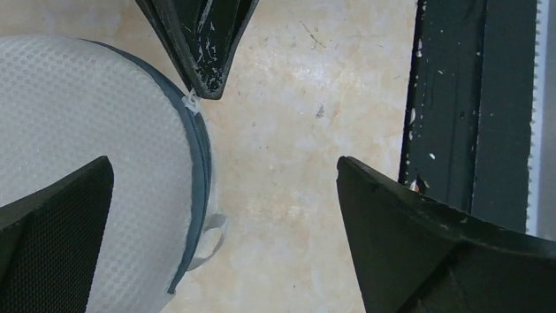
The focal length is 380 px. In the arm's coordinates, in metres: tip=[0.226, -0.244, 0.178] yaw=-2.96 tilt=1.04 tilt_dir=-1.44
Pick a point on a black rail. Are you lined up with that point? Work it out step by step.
Black rail: pixel (463, 82)
Going straight down, the gripper lands at: (217, 171)
Error right in the picture ≈ 0.236 m
Error up in the picture ≈ 0.085 m
Picture right, in the arm's axes = (cos(yaw), sin(yaw)) = (cos(-2.96), sin(-2.96)) = (-0.984, -0.181)
Picture up, in the arm's axes = (-sin(yaw), cos(yaw)) = (0.181, -0.984)
Move = error right · picture right + error up · picture up = 0.236 · (-0.984, -0.181) + 0.085 · (0.181, -0.984) = (-0.217, -0.126) m
Target = tip + move = (0.226, -0.244) + (-0.217, -0.126) = (0.009, -0.370) m
Length of the move = √((-0.217)² + (-0.126)²) = 0.251 m
Lined up (within 0.02 m)? 0.251 ≥ 0.02, so no
